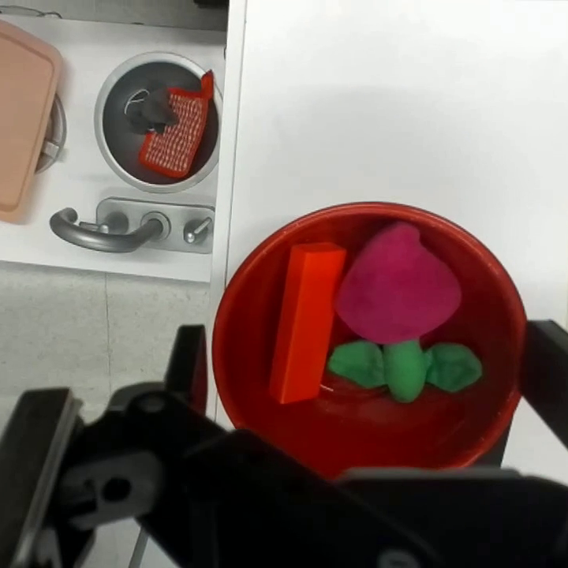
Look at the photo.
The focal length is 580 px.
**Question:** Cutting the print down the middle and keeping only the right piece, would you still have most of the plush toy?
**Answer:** yes

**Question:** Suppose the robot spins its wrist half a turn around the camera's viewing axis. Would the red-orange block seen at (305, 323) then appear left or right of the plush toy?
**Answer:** right

